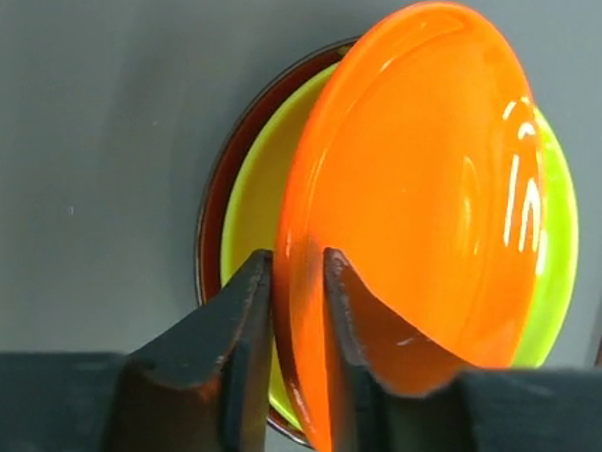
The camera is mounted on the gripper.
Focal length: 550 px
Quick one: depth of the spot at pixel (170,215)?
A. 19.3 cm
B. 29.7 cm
A. 19.3 cm
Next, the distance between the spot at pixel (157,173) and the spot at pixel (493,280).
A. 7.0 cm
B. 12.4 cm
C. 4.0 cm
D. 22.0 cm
B. 12.4 cm
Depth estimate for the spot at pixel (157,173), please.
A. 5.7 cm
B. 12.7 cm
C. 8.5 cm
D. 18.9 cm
D. 18.9 cm
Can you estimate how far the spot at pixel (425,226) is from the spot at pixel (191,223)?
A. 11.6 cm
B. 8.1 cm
B. 8.1 cm
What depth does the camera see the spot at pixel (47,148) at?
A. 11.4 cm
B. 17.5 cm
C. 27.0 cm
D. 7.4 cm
B. 17.5 cm
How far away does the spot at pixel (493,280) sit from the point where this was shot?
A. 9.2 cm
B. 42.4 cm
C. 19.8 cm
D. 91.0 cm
C. 19.8 cm
